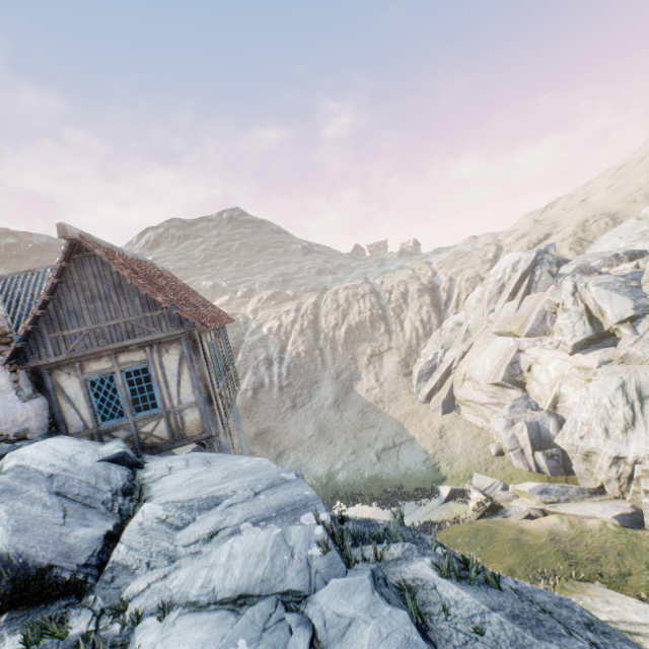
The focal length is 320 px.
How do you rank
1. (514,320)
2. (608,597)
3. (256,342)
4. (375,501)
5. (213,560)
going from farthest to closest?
(256,342)
(514,320)
(375,501)
(608,597)
(213,560)

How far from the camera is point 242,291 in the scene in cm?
6338

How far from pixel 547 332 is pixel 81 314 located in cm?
2679

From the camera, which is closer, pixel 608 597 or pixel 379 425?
pixel 608 597

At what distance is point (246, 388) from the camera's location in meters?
34.4

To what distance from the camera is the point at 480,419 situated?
77.7 feet

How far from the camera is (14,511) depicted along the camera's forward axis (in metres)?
4.57

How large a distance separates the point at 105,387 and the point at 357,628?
8401mm

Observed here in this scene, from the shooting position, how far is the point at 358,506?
19.7 m

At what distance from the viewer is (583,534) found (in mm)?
13273

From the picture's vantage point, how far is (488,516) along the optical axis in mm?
16172

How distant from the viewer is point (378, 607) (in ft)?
9.54

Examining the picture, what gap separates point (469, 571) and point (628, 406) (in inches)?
732

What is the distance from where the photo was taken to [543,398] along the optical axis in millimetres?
20812

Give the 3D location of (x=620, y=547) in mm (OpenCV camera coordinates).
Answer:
(11187, 8424, 12281)

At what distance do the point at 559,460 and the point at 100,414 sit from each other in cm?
2159

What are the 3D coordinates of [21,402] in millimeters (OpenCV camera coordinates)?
(-7244, 1856, 7766)

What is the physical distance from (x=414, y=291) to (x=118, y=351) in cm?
3999

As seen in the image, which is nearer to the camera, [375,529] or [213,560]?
[213,560]

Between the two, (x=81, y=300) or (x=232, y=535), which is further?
(x=81, y=300)

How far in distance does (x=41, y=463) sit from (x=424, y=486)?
19.4m

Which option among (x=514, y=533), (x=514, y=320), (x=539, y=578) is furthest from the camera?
(x=514, y=320)

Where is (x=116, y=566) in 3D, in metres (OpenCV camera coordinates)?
(-2.74, 3.18, 4.27)
